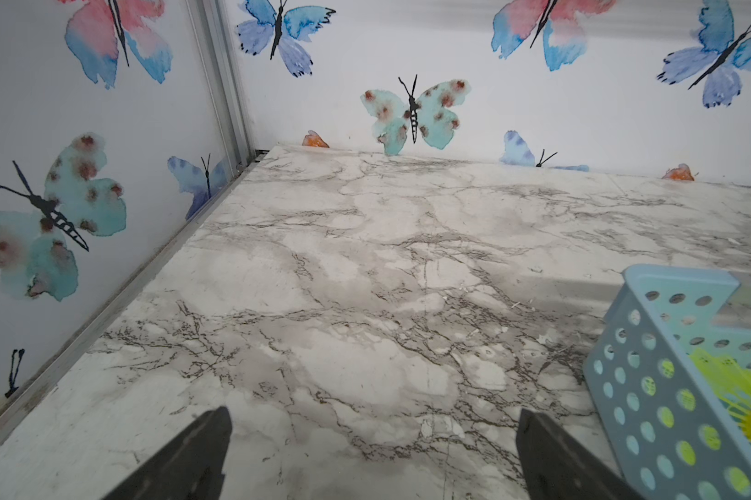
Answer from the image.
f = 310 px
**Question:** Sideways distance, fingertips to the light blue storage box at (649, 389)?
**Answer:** right by 0.148 m

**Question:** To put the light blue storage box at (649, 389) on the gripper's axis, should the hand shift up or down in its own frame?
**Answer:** down

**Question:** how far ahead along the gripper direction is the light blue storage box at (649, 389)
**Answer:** 0.052 m

